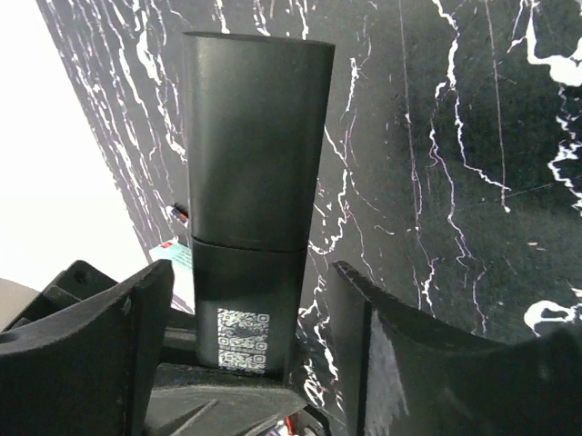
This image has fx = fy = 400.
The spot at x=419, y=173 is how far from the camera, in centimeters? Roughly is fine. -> 20 cm.
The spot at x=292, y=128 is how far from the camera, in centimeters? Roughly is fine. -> 11 cm.
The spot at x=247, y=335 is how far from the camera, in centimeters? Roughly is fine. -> 15 cm.
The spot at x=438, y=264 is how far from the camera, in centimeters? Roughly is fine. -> 21 cm.
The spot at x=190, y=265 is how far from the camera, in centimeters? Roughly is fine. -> 43 cm.
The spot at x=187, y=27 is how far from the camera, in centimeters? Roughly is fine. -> 28 cm.
